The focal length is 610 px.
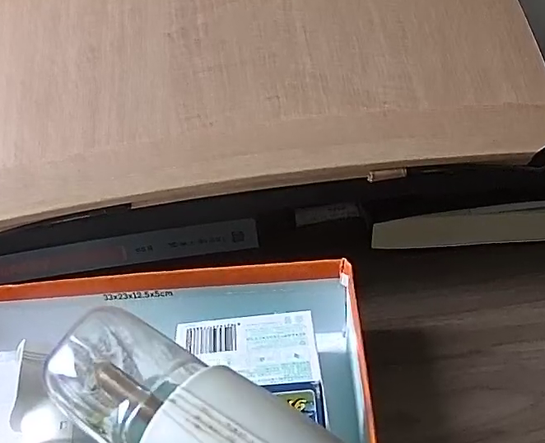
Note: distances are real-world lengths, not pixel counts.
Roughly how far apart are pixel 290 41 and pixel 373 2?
0.064m

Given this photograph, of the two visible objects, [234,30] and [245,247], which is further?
[245,247]

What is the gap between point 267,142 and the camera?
323mm

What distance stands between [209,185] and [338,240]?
0.133m

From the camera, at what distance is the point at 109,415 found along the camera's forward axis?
121 mm

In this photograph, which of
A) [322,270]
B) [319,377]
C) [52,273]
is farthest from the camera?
[52,273]

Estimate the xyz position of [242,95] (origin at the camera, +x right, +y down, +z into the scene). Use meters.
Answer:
(-0.017, -0.073, 0.351)

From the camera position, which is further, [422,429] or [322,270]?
[322,270]

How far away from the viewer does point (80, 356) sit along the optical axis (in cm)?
12.9

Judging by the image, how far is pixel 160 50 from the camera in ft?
1.205

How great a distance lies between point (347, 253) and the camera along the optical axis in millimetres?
405

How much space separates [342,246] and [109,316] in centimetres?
28.7

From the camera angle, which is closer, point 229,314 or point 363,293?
point 229,314

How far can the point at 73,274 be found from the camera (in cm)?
41.3

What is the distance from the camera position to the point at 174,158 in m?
0.321

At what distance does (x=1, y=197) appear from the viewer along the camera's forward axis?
12.45 inches

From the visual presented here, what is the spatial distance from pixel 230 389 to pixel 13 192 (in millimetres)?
248

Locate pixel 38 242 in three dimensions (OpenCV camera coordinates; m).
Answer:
(-0.132, 0.008, 0.332)

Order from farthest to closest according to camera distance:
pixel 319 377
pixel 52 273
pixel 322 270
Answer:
pixel 52 273 → pixel 322 270 → pixel 319 377

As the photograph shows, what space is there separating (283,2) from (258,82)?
2.61 inches

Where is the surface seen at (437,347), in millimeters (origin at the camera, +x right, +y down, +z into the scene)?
(91, 67, 325)

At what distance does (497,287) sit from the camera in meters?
0.362

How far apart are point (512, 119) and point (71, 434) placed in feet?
0.920
